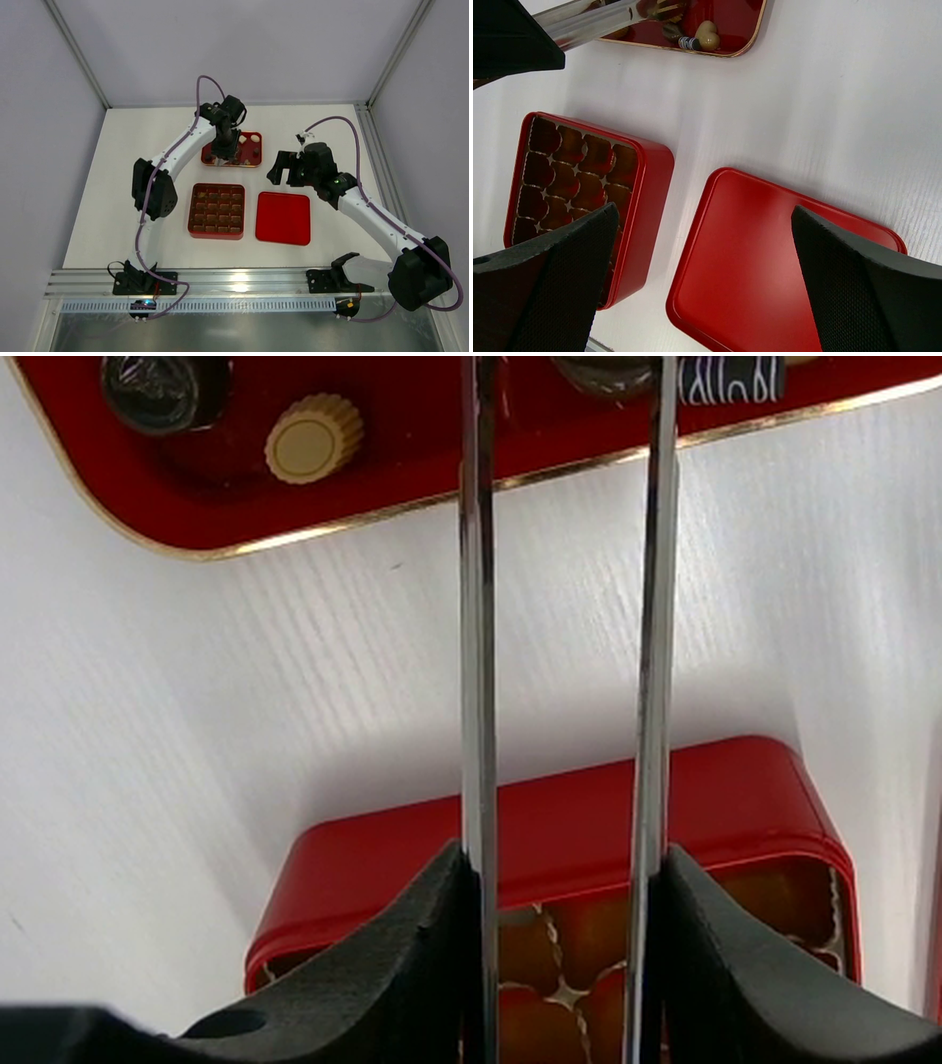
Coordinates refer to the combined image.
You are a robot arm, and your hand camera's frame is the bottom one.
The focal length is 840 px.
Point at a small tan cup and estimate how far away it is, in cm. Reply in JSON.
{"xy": [314, 437], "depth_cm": 20.4}
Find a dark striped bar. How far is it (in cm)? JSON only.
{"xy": [727, 380], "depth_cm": 20.2}
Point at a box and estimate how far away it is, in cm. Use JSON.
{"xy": [535, 828], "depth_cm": 25.5}
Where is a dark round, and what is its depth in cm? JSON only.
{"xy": [160, 376], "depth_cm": 19.8}
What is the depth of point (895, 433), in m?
0.226
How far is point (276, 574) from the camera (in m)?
0.241
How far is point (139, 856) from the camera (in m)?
0.291
